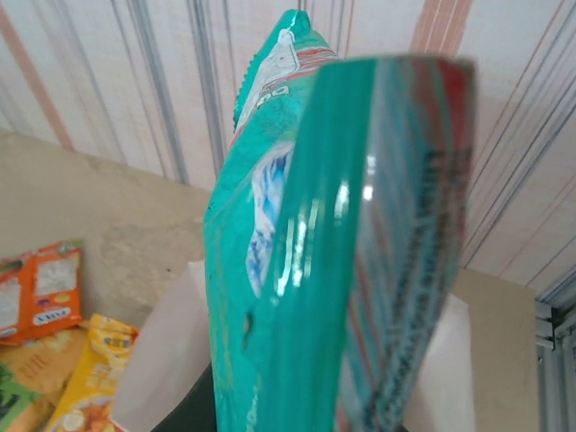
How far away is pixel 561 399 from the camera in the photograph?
486 millimetres

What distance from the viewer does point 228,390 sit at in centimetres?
6.0

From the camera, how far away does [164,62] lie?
0.51m

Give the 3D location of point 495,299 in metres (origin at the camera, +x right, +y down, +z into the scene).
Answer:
(0.299, 0.120, 0.552)

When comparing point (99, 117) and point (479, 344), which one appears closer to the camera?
point (479, 344)

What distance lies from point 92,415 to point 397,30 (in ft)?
1.69

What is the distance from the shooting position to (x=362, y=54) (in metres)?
0.40

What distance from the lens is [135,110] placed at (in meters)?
0.60

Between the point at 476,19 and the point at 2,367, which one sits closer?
the point at 476,19

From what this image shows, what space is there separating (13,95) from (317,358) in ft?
2.81

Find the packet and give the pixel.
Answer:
[338, 260]

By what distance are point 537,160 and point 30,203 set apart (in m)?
0.77

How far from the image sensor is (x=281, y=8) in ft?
1.32

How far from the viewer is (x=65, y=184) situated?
69.0 centimetres

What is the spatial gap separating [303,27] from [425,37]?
28.8 centimetres

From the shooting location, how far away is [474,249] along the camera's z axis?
55.0 centimetres

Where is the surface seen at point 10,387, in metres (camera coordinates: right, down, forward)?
(-0.320, 0.197, 0.424)

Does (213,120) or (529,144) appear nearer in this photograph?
(529,144)
